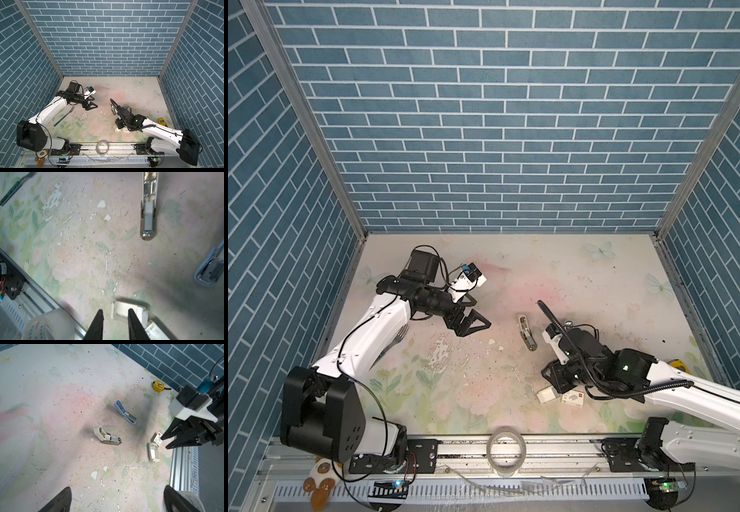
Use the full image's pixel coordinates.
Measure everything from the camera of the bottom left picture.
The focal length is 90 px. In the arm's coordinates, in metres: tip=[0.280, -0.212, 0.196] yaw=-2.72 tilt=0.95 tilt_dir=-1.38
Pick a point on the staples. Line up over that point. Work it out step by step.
Staples: pixel (153, 452)
Going straight down, the gripper lands at: (94, 486)
Error right in the picture: about 0.208 m
Error up in the picture: about 0.105 m
Picture right, in the arm's axes = (cos(yaw), sin(yaw)) = (cos(-2.72), sin(-2.72)) = (-0.912, -0.409)
Picture up, in the arm's axes = (-sin(yaw), cos(yaw)) = (0.409, -0.912)
Move = error right * picture right + error up * picture up = 0.208 * (-0.912, -0.409) + 0.105 * (0.409, -0.912) = (-0.147, -0.181) m
Target = tip + move = (0.280, -0.212) + (-0.147, -0.181) = (0.133, -0.393) m
Distance to move = sqrt((-0.147)^2 + (-0.181)^2) = 0.233 m
Already lined up (within 0.02 m)? 0.233 >= 0.02, so no
